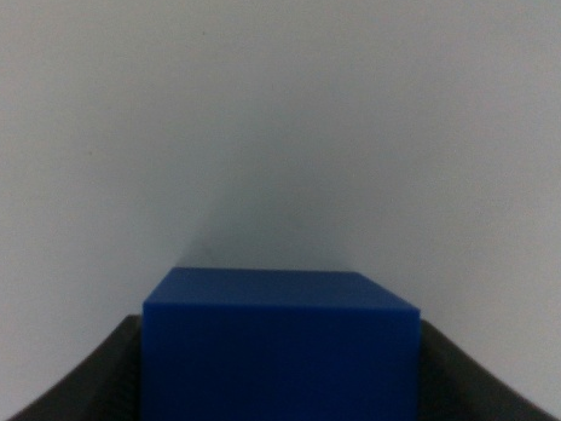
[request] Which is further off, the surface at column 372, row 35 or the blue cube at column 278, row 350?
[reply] the surface at column 372, row 35
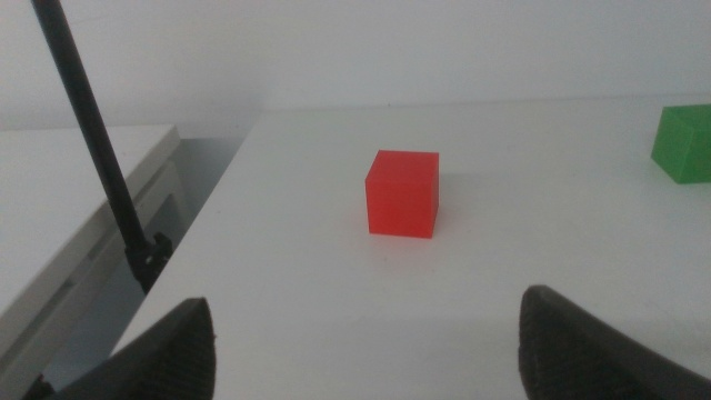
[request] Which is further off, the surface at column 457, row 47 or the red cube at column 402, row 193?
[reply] the surface at column 457, row 47
